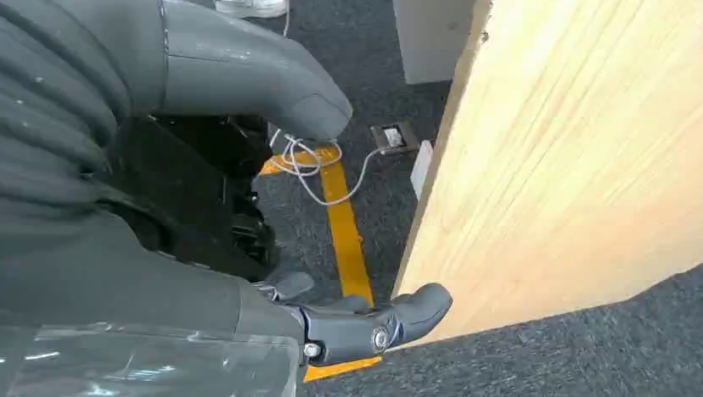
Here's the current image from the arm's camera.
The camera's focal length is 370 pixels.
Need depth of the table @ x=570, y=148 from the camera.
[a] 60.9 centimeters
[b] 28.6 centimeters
[b] 28.6 centimeters
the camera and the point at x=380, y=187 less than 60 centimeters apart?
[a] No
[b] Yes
[a] No
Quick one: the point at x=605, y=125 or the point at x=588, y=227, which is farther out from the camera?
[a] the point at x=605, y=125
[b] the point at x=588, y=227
[b] the point at x=588, y=227
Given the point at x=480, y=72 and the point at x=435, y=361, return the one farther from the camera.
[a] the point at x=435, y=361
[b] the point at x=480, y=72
[a] the point at x=435, y=361
